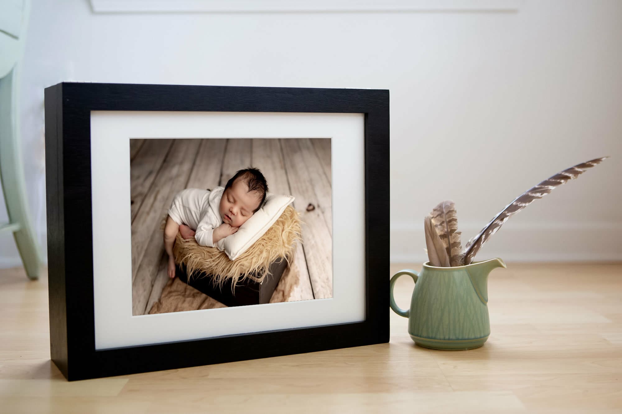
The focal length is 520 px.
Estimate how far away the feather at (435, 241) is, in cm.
73.9
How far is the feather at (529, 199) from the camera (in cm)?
69.6
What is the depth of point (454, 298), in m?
0.715
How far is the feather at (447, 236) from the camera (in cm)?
73.8
